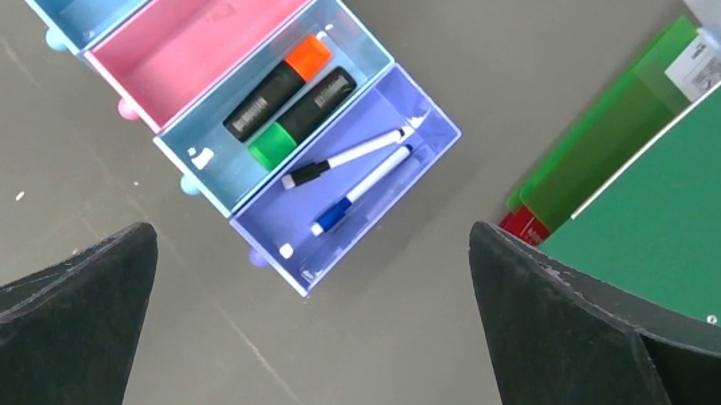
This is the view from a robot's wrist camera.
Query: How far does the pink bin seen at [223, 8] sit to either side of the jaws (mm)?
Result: Roughly 81 millimetres to the left for the pink bin.
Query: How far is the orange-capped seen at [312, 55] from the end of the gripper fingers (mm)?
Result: Estimated at 302 millimetres.
